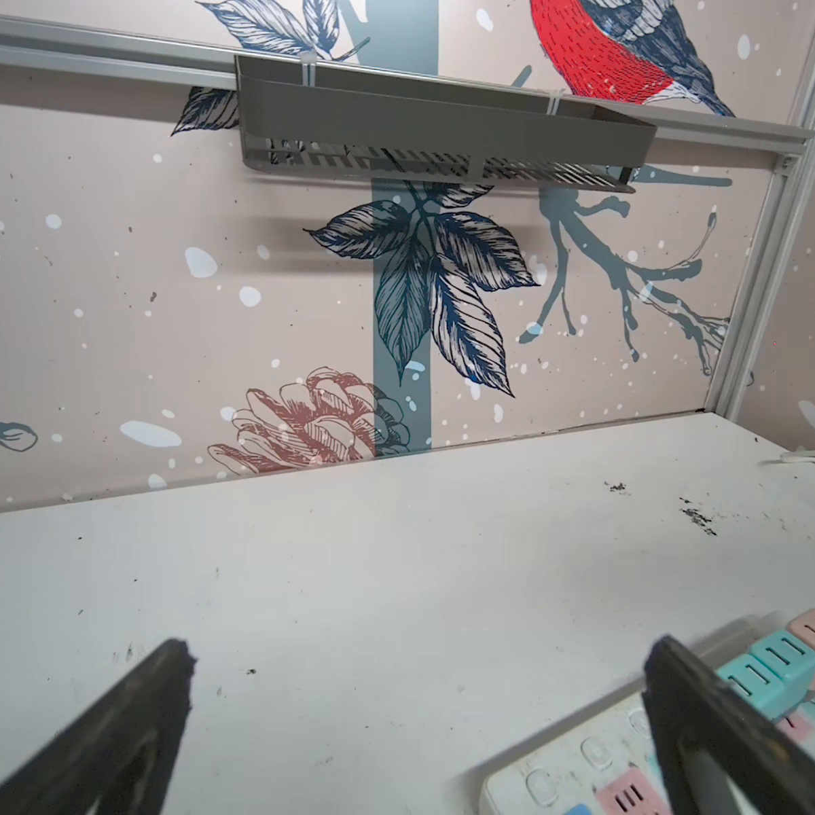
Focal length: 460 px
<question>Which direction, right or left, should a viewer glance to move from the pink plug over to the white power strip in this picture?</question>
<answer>left</answer>
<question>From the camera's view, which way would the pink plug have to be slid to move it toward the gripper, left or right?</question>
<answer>left</answer>
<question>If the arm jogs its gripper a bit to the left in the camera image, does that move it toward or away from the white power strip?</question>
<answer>away from</answer>
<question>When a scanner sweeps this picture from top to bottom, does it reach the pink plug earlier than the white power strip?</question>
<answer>yes</answer>
